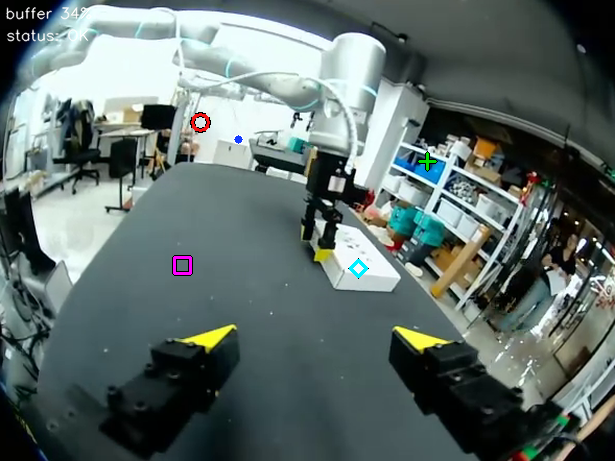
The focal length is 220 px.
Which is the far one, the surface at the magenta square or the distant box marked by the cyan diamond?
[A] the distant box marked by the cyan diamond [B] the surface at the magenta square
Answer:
[A]
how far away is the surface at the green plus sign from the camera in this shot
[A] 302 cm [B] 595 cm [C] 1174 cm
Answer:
[A]
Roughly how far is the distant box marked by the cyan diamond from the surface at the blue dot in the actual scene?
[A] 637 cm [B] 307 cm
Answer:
[B]
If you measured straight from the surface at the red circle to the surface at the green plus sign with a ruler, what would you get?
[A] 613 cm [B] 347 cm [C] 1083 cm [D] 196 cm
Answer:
[B]
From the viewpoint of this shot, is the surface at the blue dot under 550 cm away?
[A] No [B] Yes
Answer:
[B]
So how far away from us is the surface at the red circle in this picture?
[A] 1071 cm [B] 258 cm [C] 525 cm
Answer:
[B]
